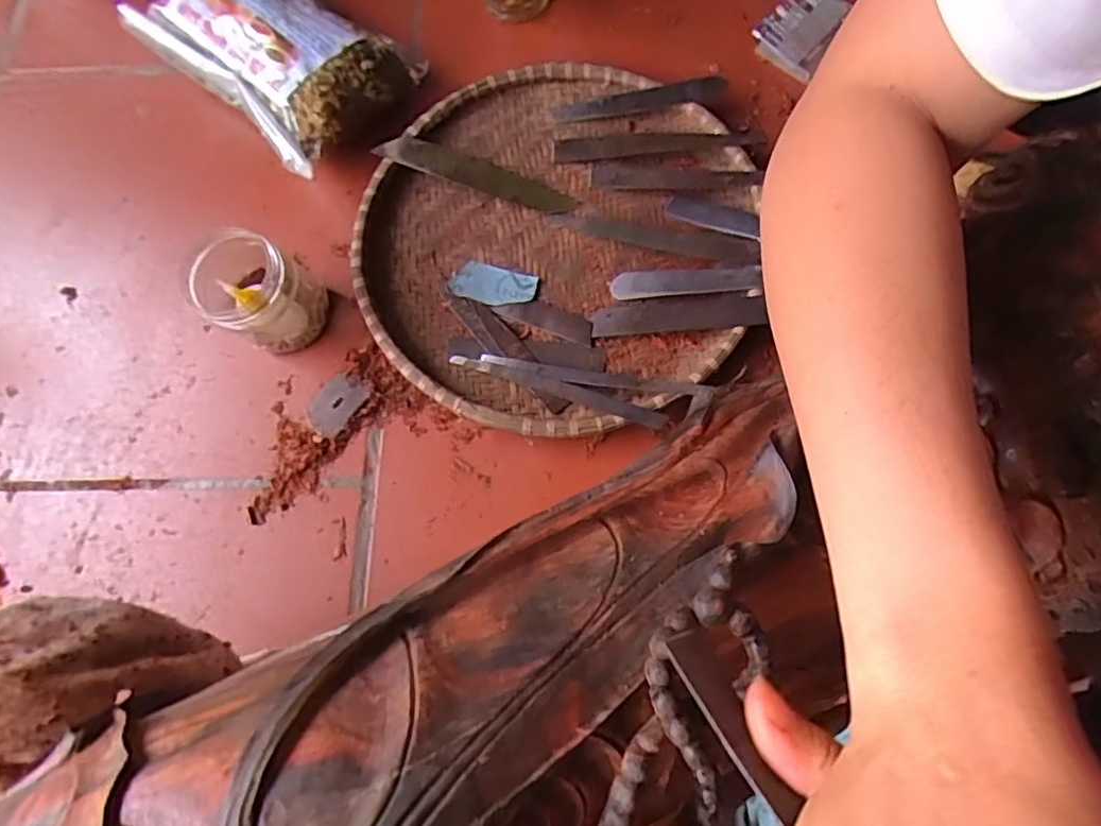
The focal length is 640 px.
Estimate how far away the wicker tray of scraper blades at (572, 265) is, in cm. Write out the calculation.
Opposite edges: (368, 330), (745, 330)
Physical size ≈ 32.2 cm
Apparent size = 745 - 368 = 377 px
Distance from the camera = focal length × physical size / apparent size = 640 × 32.2 / 377 = 54.7 cm
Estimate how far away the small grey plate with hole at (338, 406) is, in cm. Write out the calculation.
Opposite edges: (356, 378), (313, 431)
Physical size ≈ 5.6 cm
Apparent size = √((356 - 313)² + (431 - 378)²) = 68 px
Distance from the camera = focal length × physical size / apparent size = 640 × 5.6 / 68 = 52.7 cm
